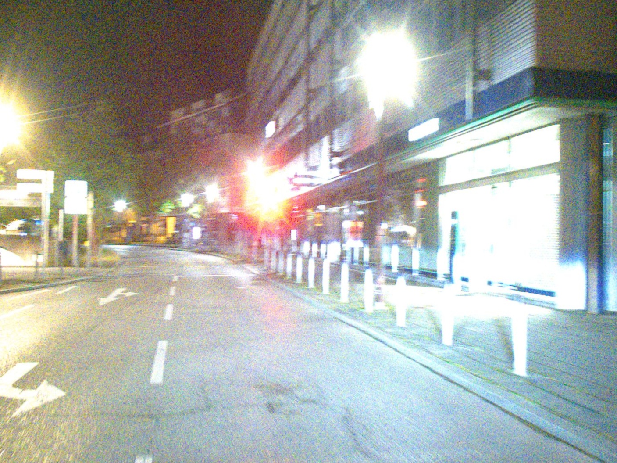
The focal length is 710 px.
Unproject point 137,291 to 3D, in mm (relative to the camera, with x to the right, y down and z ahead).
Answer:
(-4687, 1561, 19800)

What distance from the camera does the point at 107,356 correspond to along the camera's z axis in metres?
9.29

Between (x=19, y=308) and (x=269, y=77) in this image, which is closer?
(x=19, y=308)

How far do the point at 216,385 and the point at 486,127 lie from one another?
8.48 metres

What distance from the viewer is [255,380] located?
300 inches

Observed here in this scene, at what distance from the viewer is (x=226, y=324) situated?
40.4 ft

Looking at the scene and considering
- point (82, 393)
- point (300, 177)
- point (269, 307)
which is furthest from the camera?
point (300, 177)

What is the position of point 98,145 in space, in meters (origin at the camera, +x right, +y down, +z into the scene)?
(-10.87, -4.23, 37.58)

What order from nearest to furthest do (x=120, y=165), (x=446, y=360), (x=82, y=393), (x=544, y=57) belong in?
(x=82, y=393) < (x=446, y=360) < (x=544, y=57) < (x=120, y=165)

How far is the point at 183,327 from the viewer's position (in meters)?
11.9

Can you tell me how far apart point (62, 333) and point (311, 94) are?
21441 mm

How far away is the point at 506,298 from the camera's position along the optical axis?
15325mm

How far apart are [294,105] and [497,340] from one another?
29439mm

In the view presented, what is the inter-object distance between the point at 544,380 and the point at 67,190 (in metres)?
36.1

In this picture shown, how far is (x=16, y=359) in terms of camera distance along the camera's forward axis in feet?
30.1

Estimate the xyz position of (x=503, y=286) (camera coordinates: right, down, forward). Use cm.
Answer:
(454, 123, 1626)

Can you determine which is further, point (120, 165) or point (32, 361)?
point (120, 165)

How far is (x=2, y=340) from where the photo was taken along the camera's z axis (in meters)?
10.9

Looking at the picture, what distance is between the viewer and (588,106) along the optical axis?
11611mm

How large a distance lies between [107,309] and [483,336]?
8401 mm

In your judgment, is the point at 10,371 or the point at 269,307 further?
the point at 269,307

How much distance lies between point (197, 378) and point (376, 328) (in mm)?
3659

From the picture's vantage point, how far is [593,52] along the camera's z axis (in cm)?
1168
